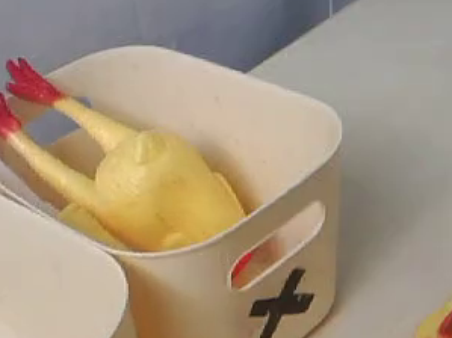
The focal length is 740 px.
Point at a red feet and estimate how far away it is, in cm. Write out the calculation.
Pixel: (30, 86)
Edge pixels: (6, 65), (49, 105)
Size in the image = sqrt((49 - 6)^2 + (105 - 65)^2) = 59 px
Real size ≈ 4.2 cm
Distance from the camera = focal length * real size / size in the image = 740 * 4.2 / 59 = 52.7 cm
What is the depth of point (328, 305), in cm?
49.6
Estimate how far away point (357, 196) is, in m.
0.610
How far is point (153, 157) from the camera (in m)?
0.489
